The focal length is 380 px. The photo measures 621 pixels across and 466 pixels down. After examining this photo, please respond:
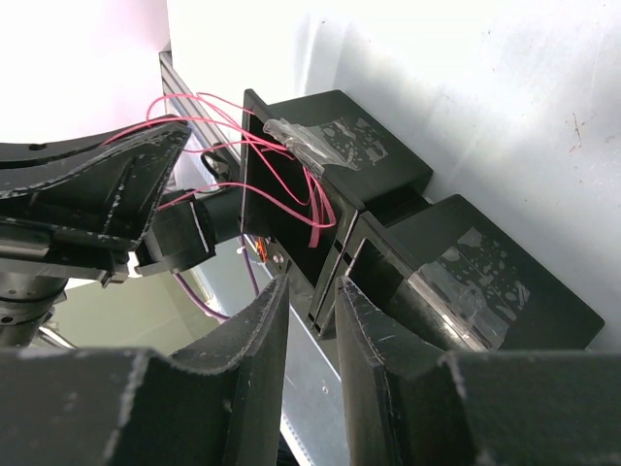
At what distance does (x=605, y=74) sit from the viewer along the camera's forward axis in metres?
0.155

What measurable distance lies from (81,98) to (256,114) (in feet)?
1.615

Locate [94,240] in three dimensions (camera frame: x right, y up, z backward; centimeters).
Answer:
(-13.1, -0.3, -22.4)

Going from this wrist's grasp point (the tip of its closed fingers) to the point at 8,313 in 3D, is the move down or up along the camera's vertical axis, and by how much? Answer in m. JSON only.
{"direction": "down", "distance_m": 0.030}

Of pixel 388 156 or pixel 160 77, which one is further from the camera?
pixel 160 77

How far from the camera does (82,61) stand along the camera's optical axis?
54.9cm

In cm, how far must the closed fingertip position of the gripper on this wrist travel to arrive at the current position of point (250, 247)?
43.1

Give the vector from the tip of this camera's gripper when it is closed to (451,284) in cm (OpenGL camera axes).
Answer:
(6.5, -0.6, -2.7)

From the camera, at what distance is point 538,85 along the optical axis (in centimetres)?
17.6

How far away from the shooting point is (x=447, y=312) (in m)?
0.167

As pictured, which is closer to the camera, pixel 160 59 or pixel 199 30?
pixel 199 30

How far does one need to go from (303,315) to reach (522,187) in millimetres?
335

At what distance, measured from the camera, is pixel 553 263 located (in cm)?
19.9

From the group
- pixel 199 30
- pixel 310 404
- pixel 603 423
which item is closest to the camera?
pixel 603 423

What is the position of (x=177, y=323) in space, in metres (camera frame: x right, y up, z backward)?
(-0.715, -0.456, -1.962)

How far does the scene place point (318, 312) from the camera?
27.4 cm

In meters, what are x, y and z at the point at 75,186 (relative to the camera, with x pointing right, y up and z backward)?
(-0.134, 0.027, -0.210)

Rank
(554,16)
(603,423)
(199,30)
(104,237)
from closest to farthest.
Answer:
1. (603,423)
2. (554,16)
3. (104,237)
4. (199,30)

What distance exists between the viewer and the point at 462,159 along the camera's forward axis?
223 mm

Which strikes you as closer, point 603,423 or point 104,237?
point 603,423

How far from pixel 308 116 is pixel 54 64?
48.7 cm

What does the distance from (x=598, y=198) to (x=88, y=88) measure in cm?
66.5

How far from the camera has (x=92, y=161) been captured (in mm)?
206

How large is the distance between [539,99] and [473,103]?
0.035 meters

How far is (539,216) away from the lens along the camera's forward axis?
19.8cm

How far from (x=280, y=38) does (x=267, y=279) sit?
331mm

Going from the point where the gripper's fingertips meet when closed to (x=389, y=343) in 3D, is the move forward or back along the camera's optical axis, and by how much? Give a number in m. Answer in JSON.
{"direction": "back", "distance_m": 0.071}
